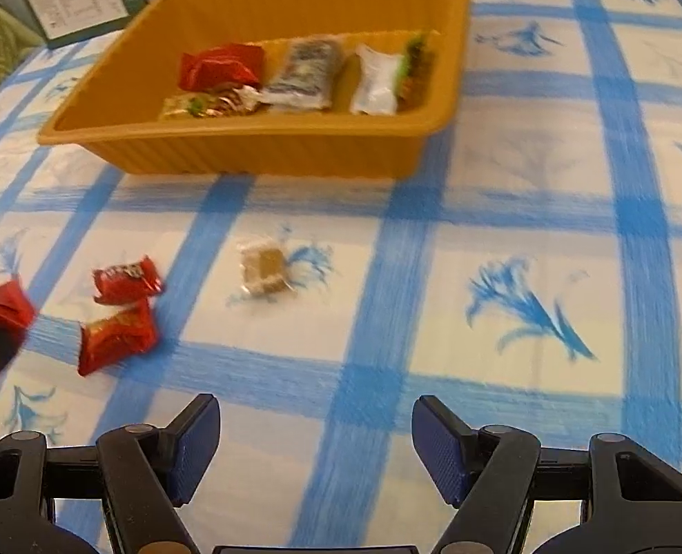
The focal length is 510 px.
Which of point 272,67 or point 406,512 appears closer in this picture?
point 406,512

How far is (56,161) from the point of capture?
0.398 m

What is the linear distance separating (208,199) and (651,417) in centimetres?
27.2

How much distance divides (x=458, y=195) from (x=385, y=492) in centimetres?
15.7

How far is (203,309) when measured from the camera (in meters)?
0.263

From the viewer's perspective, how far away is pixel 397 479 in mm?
189

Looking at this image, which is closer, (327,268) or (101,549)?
(101,549)

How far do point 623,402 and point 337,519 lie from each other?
12.4 centimetres

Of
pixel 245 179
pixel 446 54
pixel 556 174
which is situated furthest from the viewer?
pixel 245 179

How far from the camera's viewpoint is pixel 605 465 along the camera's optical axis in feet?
0.248

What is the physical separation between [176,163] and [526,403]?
0.832ft

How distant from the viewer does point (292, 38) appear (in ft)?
1.319

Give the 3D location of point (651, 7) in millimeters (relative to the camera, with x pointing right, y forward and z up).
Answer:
(273, 344, 233)

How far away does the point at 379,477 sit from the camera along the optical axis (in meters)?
0.192

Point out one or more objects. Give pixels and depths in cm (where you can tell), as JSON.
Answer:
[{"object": "clear-wrapped brown candy", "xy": [263, 269]}, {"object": "packet", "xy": [8, 306], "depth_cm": 18.5}]

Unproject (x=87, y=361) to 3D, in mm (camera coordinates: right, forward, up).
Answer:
(-130, 241, -44)

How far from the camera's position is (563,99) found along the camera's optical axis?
295 mm

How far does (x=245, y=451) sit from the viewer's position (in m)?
0.210
